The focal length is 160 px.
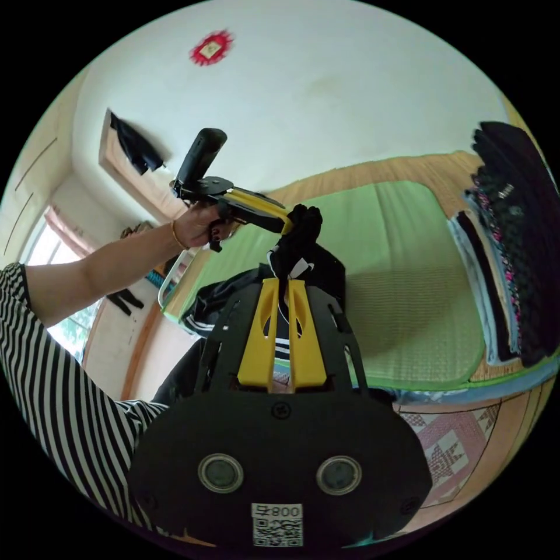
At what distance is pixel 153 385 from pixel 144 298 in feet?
4.67

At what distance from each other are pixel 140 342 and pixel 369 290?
3216 millimetres

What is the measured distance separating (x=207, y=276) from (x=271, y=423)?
0.84 meters

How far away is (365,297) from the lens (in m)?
0.34

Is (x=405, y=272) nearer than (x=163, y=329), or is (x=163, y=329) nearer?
(x=405, y=272)

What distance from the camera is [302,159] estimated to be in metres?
0.71

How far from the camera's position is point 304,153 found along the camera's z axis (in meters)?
0.67

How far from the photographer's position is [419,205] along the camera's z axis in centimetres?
37.1

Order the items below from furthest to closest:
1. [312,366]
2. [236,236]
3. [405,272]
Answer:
1. [236,236]
2. [405,272]
3. [312,366]

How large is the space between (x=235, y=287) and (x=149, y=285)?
2.70 m

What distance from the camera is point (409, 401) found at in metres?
0.21

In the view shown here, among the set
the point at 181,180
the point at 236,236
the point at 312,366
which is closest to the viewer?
the point at 312,366

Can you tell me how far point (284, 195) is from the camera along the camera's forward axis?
801 mm

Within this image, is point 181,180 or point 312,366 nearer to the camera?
point 312,366

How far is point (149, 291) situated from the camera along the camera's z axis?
2262 millimetres

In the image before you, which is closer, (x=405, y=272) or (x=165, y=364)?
(x=405, y=272)

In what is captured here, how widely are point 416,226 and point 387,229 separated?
0.296ft

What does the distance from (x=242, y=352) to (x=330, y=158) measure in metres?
0.94

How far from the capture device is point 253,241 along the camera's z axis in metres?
0.73

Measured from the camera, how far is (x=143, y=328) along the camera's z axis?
2.12 m

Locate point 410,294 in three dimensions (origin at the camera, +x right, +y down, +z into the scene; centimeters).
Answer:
(27.7, 1.7, 28.8)

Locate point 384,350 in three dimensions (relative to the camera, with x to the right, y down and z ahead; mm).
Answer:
(198, 123, 263)

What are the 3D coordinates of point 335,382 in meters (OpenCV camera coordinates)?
(0.022, 0.039, 0.058)
